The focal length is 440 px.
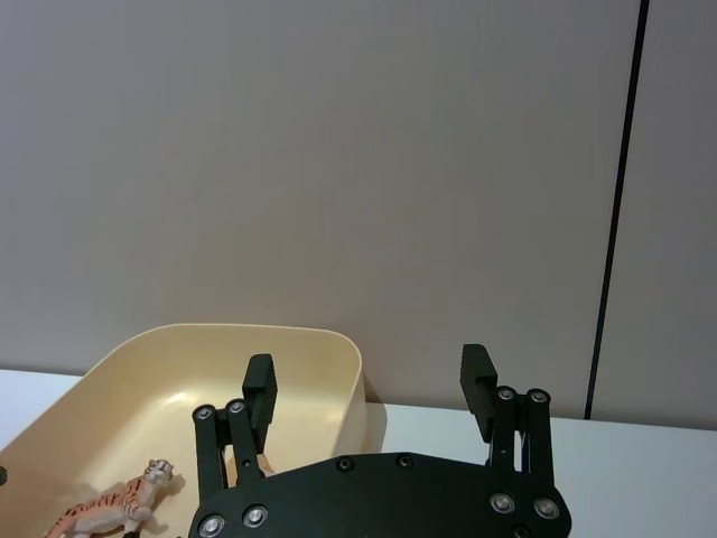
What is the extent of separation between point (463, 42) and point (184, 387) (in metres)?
0.40

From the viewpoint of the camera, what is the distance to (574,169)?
0.925 feet

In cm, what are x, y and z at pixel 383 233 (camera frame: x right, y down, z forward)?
(1.7, -2.7, 33.4)

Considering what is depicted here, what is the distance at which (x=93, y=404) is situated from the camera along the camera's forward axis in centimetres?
38.9

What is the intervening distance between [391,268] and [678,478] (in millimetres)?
260

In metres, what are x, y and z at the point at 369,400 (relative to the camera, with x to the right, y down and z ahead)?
(0.008, 0.127, 0.423)

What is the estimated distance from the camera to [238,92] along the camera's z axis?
1.000 feet

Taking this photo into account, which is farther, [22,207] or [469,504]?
[22,207]

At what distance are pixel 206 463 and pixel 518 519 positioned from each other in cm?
8.8

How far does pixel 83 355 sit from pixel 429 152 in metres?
0.45

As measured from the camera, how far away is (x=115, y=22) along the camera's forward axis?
11.81 inches

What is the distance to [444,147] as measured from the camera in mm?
293

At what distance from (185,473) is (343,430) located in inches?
6.64

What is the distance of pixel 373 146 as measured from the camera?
0.993ft

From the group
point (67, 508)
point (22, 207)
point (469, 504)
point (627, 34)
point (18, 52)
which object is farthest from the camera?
point (22, 207)

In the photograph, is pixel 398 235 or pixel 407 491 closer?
pixel 407 491

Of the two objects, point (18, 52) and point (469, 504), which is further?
point (18, 52)

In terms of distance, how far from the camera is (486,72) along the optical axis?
265mm

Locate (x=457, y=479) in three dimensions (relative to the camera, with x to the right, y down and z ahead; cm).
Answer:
(2.4, 5.2, 10.8)

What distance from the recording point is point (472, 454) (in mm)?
356

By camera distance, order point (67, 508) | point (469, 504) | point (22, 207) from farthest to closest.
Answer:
point (22, 207) → point (67, 508) → point (469, 504)

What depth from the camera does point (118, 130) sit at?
34.1 centimetres

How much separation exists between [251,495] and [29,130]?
1.286 ft
